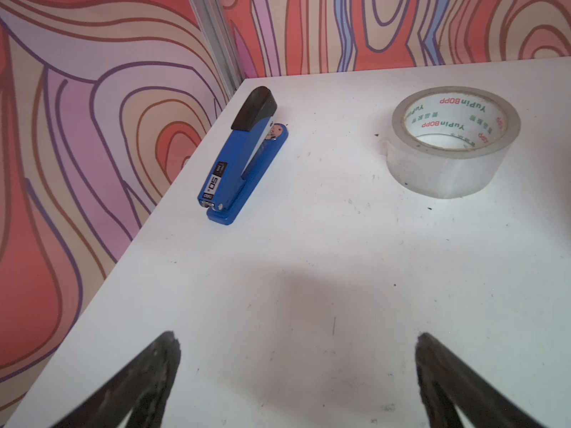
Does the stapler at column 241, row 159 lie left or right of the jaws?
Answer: Left
